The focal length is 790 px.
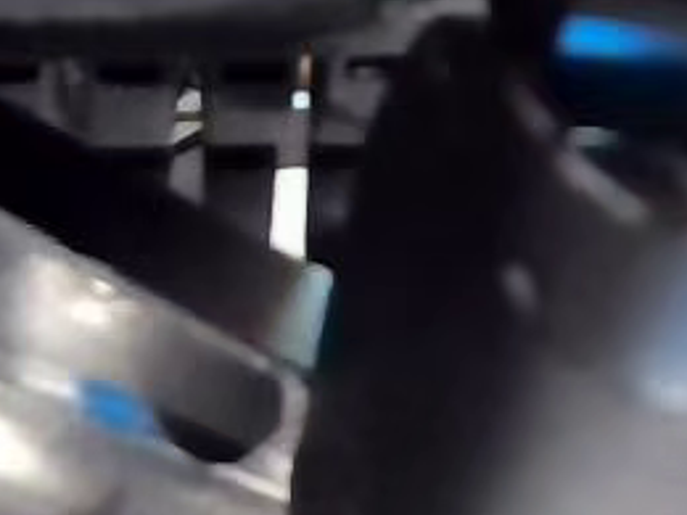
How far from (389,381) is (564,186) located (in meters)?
0.021

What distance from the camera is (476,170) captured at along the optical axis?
53 mm

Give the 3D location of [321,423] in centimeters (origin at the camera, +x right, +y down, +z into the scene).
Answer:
(-0.2, 1.5, 7.3)

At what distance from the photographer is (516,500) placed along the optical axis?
0.053 m

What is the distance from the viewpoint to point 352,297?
2.68 inches

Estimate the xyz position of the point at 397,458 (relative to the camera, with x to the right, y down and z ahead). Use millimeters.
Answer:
(4, 15, 60)

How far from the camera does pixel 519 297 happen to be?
0.166 feet

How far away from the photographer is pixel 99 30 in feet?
0.231

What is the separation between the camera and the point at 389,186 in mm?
63

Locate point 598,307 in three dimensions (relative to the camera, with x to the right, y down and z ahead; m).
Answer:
(0.014, 0.003, 0.048)

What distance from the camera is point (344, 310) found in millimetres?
69

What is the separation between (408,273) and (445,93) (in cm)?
1.3

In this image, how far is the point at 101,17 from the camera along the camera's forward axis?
0.205 feet

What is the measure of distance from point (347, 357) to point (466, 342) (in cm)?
1.7

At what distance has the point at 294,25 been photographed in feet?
0.213
